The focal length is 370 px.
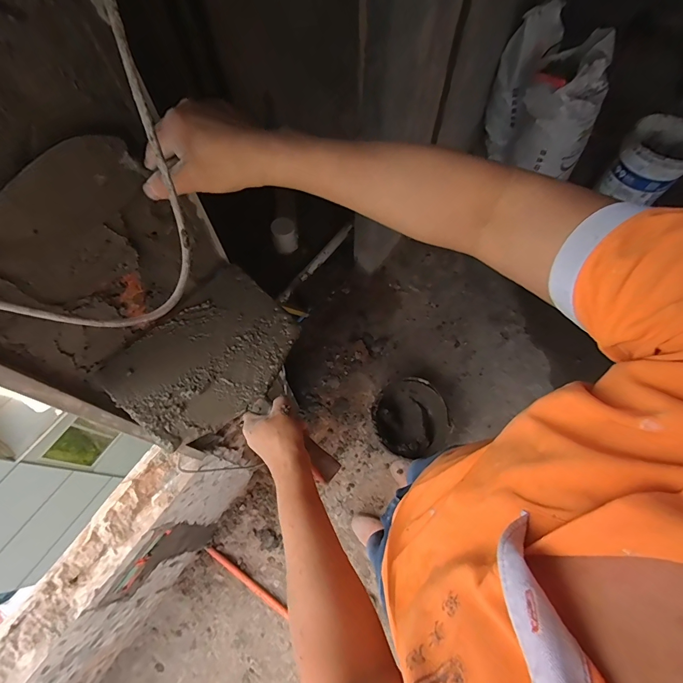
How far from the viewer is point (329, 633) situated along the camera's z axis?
1.081 feet

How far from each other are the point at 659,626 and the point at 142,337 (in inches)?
22.44

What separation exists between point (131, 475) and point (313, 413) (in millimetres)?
680

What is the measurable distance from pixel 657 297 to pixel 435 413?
1224 millimetres

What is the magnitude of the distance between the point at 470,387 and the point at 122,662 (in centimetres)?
147.5

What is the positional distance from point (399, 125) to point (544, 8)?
0.866m

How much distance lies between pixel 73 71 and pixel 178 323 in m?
0.301

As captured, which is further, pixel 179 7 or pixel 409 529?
pixel 179 7

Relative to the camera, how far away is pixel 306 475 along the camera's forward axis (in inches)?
17.47

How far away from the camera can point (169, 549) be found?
1.046m

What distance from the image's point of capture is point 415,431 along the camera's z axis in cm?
138.7

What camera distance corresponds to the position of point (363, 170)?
0.329 meters

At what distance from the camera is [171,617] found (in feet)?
3.899

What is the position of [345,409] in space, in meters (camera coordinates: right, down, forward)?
(0.015, 0.268, 1.460)

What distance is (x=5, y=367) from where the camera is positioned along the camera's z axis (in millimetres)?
381

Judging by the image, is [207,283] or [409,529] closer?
[409,529]

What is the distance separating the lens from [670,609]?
0.529 feet

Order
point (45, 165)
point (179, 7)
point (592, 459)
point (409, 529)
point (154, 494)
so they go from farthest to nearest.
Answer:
point (179, 7), point (154, 494), point (409, 529), point (45, 165), point (592, 459)

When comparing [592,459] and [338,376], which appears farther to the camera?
[338,376]

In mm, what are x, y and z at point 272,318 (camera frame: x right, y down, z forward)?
(-103, -34, 552)

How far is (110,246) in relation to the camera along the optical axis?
0.414 metres

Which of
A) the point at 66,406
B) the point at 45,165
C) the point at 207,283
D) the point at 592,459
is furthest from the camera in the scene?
the point at 207,283

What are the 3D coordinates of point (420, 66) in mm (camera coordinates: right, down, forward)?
(216, -754, 1015)
